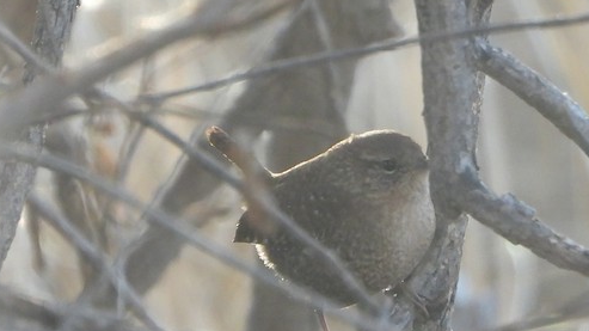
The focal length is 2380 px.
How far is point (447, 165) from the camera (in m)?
0.665
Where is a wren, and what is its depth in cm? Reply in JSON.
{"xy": [339, 212], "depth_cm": 87.8}
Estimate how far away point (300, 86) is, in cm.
103.6
